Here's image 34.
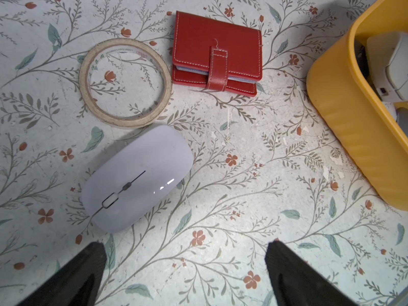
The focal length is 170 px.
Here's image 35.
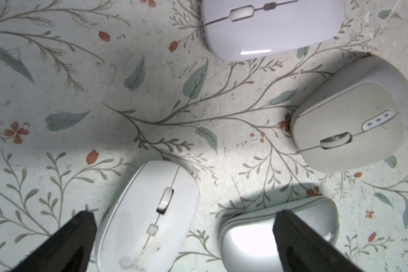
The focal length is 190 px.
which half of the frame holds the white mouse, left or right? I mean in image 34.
left
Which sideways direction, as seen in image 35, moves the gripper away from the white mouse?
left
